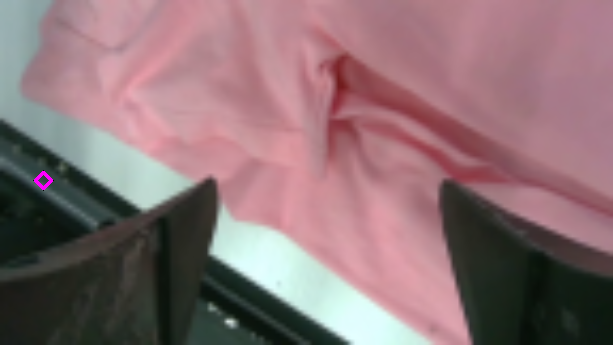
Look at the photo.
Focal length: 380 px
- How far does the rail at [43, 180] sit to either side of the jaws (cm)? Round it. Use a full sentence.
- The off-center distance of the rail at [43, 180] from the gripper centerline is 27 centimeters left.
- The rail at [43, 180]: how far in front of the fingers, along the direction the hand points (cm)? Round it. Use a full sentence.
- Counting only the direction the gripper points, the rail at [43, 180] is ahead of the jaw tips by 11 centimeters.
